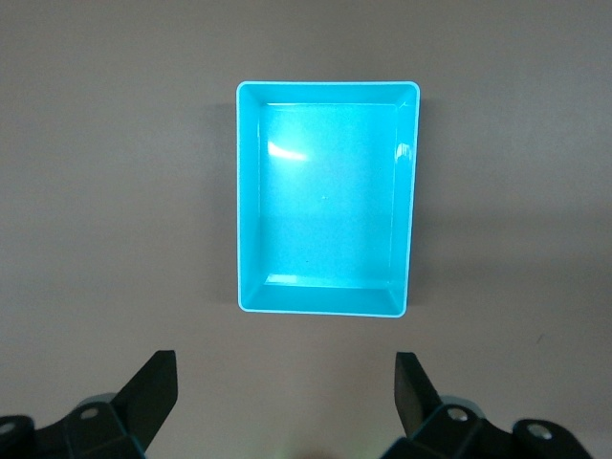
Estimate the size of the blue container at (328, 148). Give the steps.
Actual size ≈ 32.1 cm
Opposite edges: (328, 82), (328, 313)
Size in pixels = 313 - 82 = 231 px
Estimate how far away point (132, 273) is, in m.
0.646
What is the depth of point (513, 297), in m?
0.613
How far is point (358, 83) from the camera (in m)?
0.480
